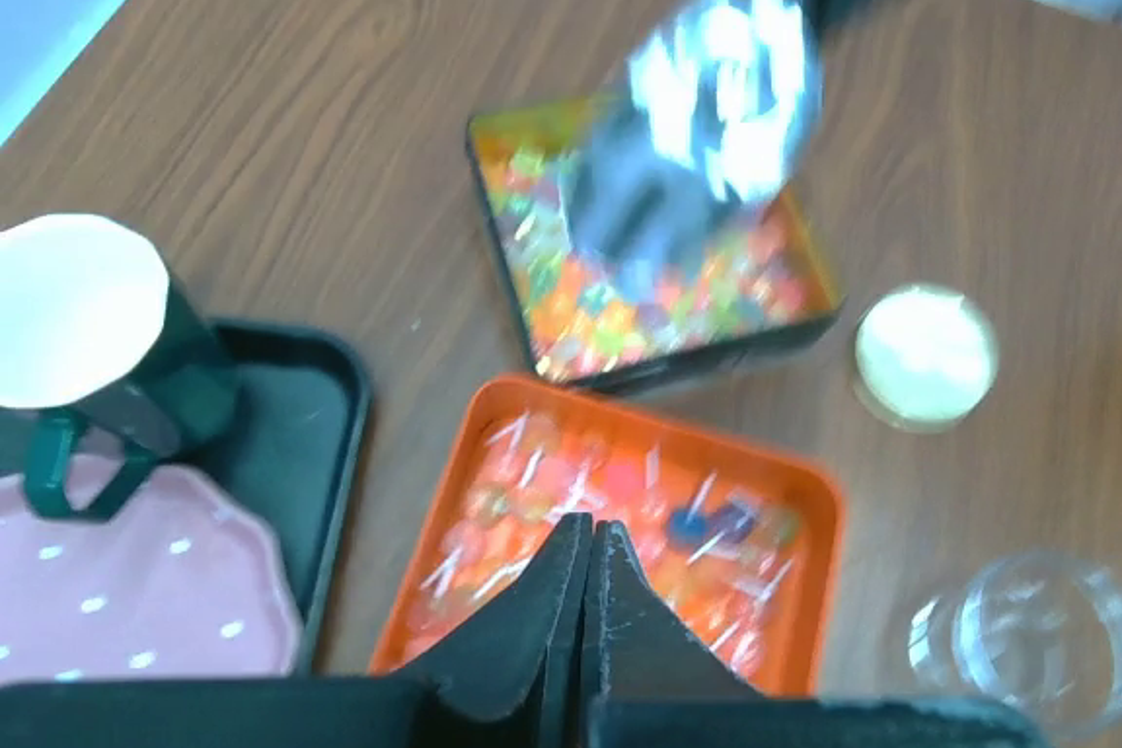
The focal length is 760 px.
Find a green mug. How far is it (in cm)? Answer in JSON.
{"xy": [106, 345], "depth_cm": 28.7}
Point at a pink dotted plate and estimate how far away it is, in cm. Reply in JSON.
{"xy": [162, 593], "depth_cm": 35.2}
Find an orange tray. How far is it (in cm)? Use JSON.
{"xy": [789, 489], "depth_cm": 39.1}
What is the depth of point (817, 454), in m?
0.428
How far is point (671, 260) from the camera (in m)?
0.294
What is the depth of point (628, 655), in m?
0.082
